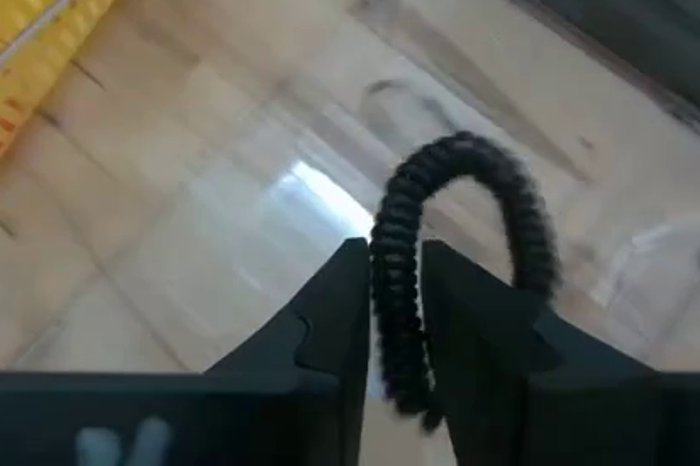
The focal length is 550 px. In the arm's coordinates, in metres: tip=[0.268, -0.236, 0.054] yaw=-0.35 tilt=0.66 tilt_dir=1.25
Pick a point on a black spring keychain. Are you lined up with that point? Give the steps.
Black spring keychain: at (399, 255)
Spot straight below the gripper: (394, 258)
Gap right in the image ≈ 0.000 m
Gap up in the image ≈ 0.000 m
Image right, in the arm's axes = (cos(yaw), sin(yaw)) = (cos(-0.35), sin(-0.35)) = (0.939, -0.343)
Image up, in the arm's axes = (-sin(yaw), cos(yaw)) = (0.343, 0.939)
Move = gap right × image right + gap up × image up = 0.000 × (0.939, -0.343) + 0.000 × (0.343, 0.939) = (0.000, 0.000) m
Target = tip + move = (0.268, -0.236) + (0.000, 0.000) = (0.268, -0.236) m
Length of the move = √(0.000² + 0.000²) = 0.000 m
Lined up (within 0.02 m)? 0.000 < 0.02, so yes
